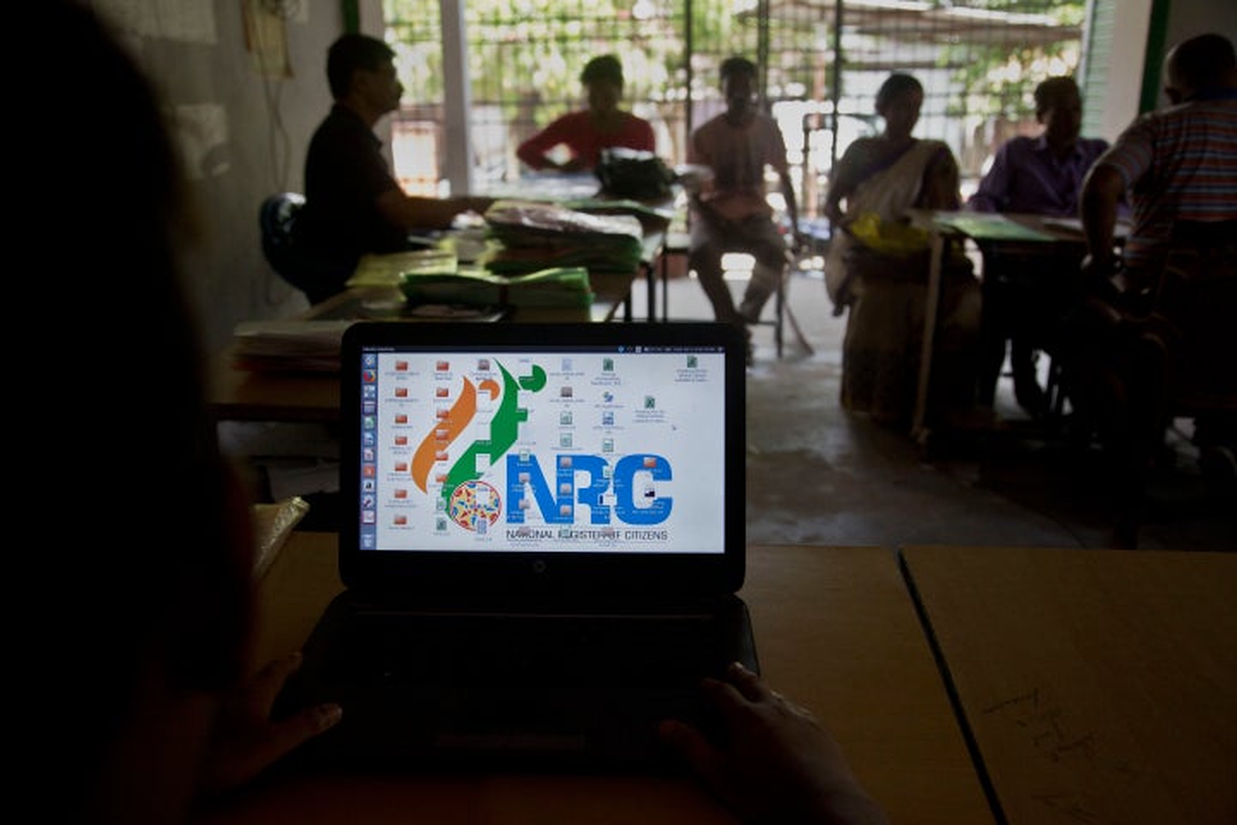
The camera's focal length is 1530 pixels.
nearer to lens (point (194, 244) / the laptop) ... point (194, 244)
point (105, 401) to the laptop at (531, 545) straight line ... 452 mm
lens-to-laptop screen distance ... 1257 mm
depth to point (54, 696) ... 887 mm
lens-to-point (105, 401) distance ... 882 mm
